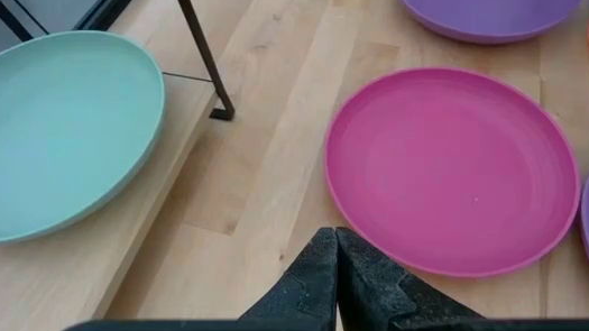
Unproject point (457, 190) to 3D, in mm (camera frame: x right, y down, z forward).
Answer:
(133, 20, 292)

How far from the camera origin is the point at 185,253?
28.9 cm

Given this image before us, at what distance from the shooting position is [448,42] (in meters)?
0.389

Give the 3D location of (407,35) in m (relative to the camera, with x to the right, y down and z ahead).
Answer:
(0.124, -0.142, 0.401)

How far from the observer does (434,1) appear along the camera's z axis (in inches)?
16.68

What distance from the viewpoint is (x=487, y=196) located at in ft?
0.940

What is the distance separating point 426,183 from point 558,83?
0.591 ft

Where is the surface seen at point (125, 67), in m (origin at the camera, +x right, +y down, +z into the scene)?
(-0.144, -0.083, 0.314)

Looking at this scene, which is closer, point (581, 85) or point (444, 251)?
point (444, 251)

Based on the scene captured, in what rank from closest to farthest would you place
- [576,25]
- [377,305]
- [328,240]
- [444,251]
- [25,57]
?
[377,305] → [328,240] → [444,251] → [25,57] → [576,25]

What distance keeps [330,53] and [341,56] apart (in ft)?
0.044

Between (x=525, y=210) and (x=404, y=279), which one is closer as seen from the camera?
(x=404, y=279)

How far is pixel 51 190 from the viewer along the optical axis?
0.275 meters

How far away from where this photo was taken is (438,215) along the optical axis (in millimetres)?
282

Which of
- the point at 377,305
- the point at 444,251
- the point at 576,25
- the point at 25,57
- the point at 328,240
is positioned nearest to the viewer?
the point at 377,305

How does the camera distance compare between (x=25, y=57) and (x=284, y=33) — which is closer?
(x=25, y=57)

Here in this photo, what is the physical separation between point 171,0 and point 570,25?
46.5 cm

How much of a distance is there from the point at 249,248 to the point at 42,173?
17.2cm

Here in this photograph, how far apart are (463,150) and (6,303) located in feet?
1.172

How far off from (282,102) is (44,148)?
0.682ft

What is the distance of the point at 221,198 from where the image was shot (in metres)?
0.313

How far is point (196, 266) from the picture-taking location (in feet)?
0.924

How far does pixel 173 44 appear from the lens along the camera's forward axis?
426 mm
